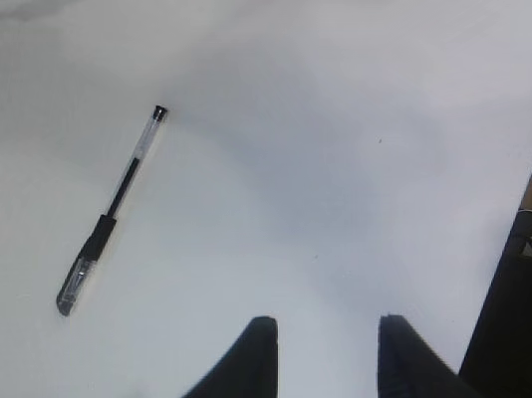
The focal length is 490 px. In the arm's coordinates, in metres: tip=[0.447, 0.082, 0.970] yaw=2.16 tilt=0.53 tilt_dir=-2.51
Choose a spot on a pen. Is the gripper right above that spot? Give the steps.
Pen: at (90, 254)
Where the gripper would land: (332, 321)
Offset right in the picture: about -0.156 m
Offset up in the picture: about 0.043 m
Picture right, in the arm's axes = (cos(yaw), sin(yaw)) = (cos(2.16), sin(2.16)) = (-0.556, 0.831)
Picture up, in the arm's axes = (-sin(yaw), cos(yaw)) = (-0.831, -0.556)
Move = offset right * picture right + offset up * picture up = -0.156 * (-0.556, 0.831) + 0.043 * (-0.831, -0.556) = (0.051, -0.154) m
Goal = tip + move = (0.447, 0.082) + (0.051, -0.154) = (0.498, -0.072) m
Length of the move = sqrt(0.051^2 + (-0.154)^2) = 0.162 m
Lined up (within 0.02 m)? 0.162 >= 0.02, so no
